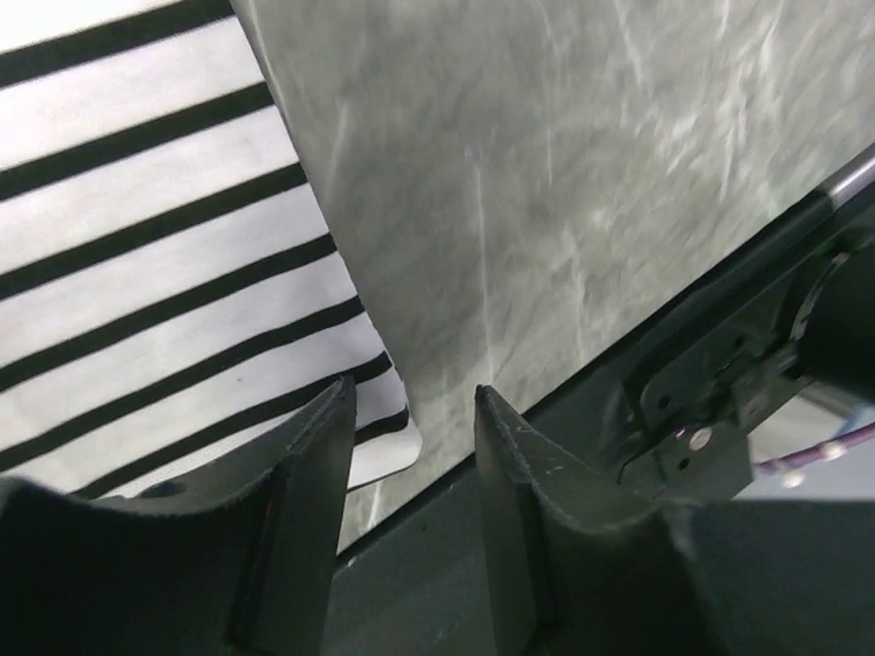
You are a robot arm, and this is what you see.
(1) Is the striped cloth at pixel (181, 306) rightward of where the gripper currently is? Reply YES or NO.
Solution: NO
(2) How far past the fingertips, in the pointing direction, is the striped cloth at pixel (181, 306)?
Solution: 0.7 centimetres
